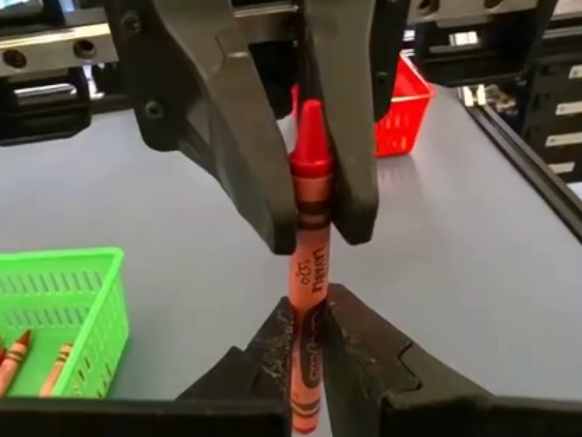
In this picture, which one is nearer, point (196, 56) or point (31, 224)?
point (196, 56)

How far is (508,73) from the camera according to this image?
16.1 centimetres

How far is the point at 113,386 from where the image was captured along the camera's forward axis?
0.24 m

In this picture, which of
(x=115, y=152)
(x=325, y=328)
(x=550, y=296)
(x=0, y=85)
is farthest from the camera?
(x=115, y=152)

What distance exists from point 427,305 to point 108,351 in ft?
0.59

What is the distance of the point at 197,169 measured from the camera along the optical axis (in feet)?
1.35

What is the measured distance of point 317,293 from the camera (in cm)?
9.4

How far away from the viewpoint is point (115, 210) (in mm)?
373

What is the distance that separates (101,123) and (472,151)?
39.7cm

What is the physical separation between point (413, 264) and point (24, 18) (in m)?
0.25

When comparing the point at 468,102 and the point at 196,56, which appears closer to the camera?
the point at 196,56

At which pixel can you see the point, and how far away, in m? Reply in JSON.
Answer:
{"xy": [310, 116], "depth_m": 0.083}

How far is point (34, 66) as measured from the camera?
0.12 meters

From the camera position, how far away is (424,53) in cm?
15.7

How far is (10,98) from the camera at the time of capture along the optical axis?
13.2cm

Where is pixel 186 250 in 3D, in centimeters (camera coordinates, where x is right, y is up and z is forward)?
(-7.7, -2.4, 32.4)

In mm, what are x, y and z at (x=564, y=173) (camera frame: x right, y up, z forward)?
(354, 58, 626)

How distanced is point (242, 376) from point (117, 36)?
9.2 centimetres
